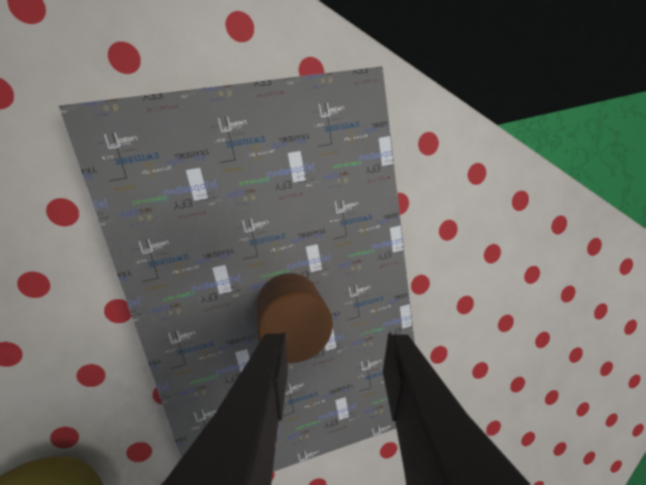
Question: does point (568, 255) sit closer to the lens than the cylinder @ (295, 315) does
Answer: no

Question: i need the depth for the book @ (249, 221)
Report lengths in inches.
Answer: 7.0 inches

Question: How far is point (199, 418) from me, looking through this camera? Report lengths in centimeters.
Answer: 19.4 centimeters

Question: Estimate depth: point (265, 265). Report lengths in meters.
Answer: 0.185 meters

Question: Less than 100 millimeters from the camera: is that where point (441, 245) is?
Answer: no

